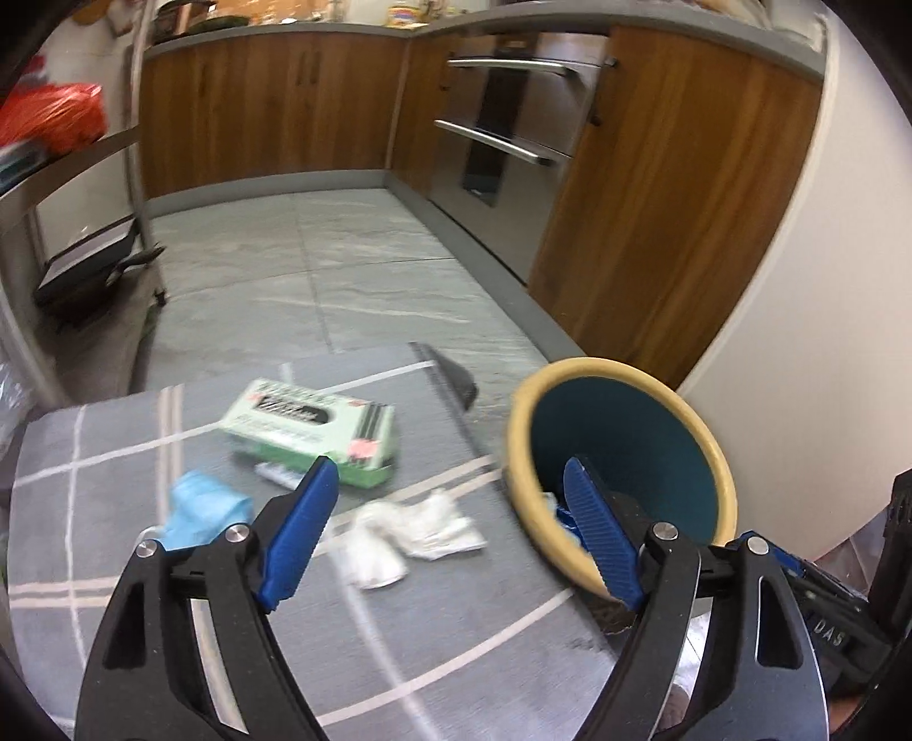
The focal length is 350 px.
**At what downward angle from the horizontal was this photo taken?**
44°

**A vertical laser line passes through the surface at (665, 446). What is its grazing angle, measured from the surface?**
8°

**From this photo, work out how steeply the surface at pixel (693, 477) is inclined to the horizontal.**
84°

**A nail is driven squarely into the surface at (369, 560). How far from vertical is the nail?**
15°

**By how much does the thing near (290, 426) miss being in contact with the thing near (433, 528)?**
1.3 centimetres

